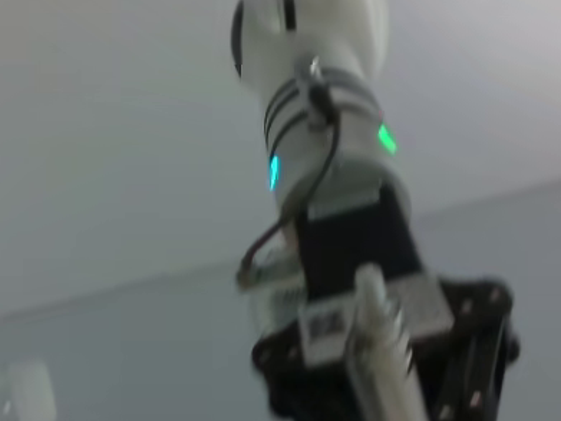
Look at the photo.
[request] What's the camera depth reading for point x=548, y=6? No need to be exact. Don't use digits.
[reply] nine hundred sixty-five millimetres
[request] In three-dimensional space, how far apart are point x=102, y=96 and point x=215, y=400? No need to be exact. Don't use digits.
[reply] three hundred four millimetres
[request] In this picture, how far from the camera is point x=102, y=96? No need to be exact. Don't use digits.
[reply] eight hundred twenty-two millimetres
[request] Point x=109, y=131 — depth? No need to be exact. Don't use digits.
[reply] eight hundred forty millimetres
[request] What's the distance to point x=558, y=176 from the camera position? No need to be exact. Don't use digits.
[reply] one thousand eighty-four millimetres
[request] For this image, determine the depth of point x=190, y=69. No need to be exact. Don't use digits.
[reply] eight hundred forty-three millimetres
[request] Depth reading at point x=215, y=400? No need to be exact. Don't use digits.
[reply] seven hundred sixty-one millimetres
[request] distance camera point x=185, y=163
No need to be exact. Don't use digits.
[reply] eight hundred eighty-six millimetres
